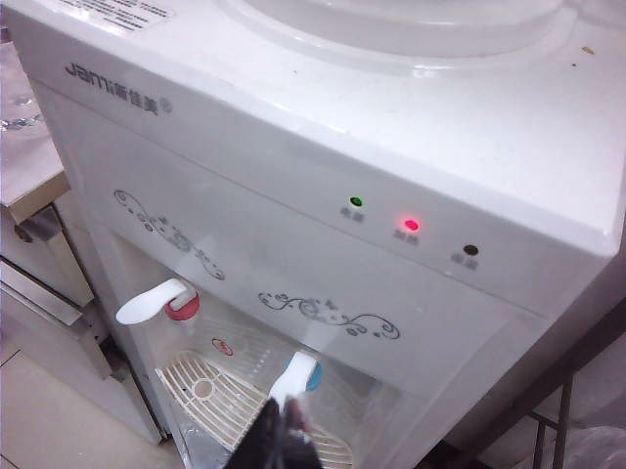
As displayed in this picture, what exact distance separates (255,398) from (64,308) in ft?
0.90

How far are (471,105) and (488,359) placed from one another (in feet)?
0.37

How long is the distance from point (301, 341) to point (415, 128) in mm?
151

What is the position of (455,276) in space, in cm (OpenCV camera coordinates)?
(5.4, 1.7, 17.7)

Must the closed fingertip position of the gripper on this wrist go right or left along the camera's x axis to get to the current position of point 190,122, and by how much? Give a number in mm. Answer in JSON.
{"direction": "left", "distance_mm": 47}

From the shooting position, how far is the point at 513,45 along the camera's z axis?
21.4cm

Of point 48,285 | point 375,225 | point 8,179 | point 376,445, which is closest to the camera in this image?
point 375,225

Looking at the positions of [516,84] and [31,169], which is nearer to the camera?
[516,84]

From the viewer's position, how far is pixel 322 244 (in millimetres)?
203

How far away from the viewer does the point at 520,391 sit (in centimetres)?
66.0

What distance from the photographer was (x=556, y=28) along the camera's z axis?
0.24 metres

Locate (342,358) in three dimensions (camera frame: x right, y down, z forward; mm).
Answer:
(14, 73, 259)

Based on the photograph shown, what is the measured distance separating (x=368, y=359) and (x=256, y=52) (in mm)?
167

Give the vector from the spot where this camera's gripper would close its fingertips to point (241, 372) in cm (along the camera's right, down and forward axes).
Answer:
(-6.5, 9.6, 33.0)

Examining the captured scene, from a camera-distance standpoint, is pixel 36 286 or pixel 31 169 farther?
pixel 36 286

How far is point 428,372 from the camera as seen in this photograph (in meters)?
0.23

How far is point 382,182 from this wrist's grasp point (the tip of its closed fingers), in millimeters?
95

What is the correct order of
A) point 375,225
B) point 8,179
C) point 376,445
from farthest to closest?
point 8,179 > point 376,445 > point 375,225

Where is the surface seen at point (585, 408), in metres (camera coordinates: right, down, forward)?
(0.340, 0.224, 0.568)

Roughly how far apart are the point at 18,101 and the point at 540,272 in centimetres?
54.5

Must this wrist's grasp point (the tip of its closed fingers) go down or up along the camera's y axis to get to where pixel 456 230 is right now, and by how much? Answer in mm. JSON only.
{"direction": "up", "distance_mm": 38}

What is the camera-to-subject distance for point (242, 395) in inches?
17.27

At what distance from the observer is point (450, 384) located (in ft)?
0.75

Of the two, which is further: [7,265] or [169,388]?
[7,265]

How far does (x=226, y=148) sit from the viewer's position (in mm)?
193

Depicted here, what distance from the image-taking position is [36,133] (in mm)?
454

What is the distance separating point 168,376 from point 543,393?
48.1cm
